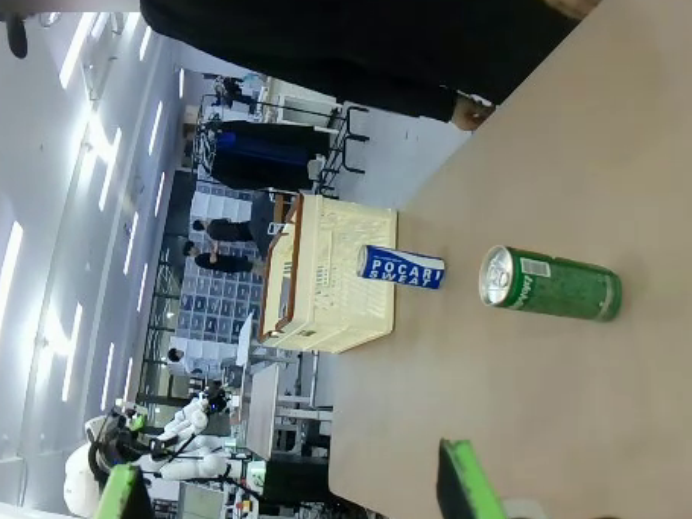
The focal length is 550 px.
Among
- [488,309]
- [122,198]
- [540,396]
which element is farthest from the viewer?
[122,198]

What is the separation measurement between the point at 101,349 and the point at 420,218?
445.5 centimetres

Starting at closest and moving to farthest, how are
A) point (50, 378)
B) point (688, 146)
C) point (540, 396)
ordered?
point (688, 146) < point (540, 396) < point (50, 378)

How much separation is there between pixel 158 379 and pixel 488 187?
4.89 metres

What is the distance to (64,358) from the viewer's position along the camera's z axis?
411.3 cm

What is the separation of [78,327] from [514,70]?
448.7 centimetres

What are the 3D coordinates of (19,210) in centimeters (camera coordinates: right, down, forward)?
(-208.5, -33.2, 309.2)

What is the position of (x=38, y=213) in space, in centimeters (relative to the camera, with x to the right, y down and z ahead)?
(-215.0, -34.0, 345.0)

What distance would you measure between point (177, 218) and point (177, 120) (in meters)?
0.97

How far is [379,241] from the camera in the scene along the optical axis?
1.07m

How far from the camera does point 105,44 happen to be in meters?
4.47

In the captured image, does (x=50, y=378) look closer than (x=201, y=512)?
No

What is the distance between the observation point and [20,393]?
3223 millimetres

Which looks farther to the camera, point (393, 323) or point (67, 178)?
point (67, 178)

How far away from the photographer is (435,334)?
0.86m

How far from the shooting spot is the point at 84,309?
449.1cm

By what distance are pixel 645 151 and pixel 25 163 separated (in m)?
3.58

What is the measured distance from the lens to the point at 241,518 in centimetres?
298.2

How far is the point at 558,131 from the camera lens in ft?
1.99

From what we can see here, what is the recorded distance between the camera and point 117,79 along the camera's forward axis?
4703mm

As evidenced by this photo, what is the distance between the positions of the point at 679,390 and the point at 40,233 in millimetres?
3974

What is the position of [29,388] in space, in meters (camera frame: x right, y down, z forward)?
(-2.228, 0.912, 3.376)

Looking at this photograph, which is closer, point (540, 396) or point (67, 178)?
point (540, 396)
